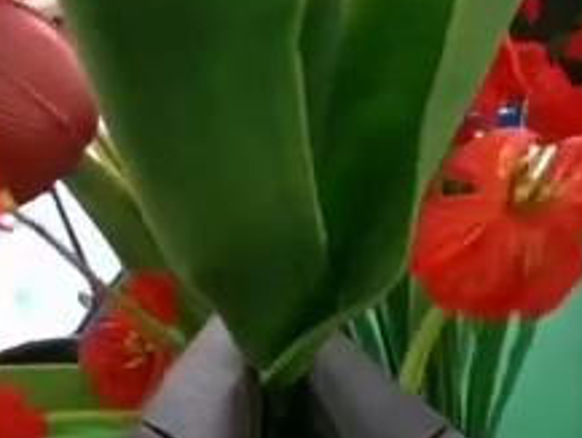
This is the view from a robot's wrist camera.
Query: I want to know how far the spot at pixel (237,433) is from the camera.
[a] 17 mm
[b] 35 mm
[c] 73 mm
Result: [c]
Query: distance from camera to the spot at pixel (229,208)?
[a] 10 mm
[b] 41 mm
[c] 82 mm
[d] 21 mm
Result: [c]
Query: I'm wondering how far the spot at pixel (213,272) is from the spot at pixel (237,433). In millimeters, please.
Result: 18 mm
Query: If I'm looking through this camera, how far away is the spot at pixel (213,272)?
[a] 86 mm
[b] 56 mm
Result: [a]
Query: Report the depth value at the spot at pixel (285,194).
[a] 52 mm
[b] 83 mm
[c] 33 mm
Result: [b]
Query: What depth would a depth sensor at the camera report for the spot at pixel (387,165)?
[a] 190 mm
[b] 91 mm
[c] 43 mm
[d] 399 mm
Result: [b]
